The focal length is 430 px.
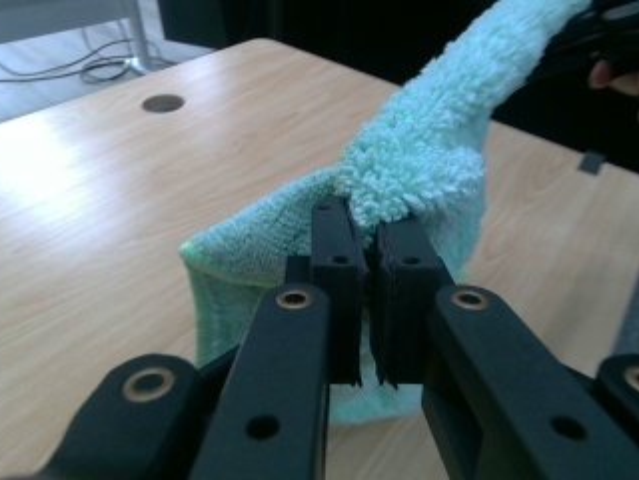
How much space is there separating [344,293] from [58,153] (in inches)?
17.89

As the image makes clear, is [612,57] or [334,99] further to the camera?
[334,99]

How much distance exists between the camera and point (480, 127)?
0.424ft

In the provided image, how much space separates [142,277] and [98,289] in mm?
30

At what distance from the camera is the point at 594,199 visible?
41.7cm

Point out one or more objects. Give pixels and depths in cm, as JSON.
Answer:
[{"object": "cloth", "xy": [416, 159], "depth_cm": 11.3}]

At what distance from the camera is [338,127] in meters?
0.497

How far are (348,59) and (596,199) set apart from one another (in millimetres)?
884

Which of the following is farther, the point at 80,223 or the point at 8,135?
the point at 8,135

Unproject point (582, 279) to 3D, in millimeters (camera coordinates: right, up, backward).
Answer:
(209, -31, -338)

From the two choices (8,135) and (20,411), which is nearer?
(20,411)

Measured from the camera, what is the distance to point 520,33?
0.482 feet

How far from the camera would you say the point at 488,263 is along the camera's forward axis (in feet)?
1.138

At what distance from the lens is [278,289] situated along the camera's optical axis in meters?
0.077

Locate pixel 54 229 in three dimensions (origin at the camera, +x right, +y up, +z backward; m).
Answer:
(-0.217, 0.009, -0.357)

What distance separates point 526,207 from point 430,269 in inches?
14.56

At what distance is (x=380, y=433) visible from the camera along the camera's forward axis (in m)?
0.245

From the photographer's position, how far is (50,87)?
179.4 centimetres
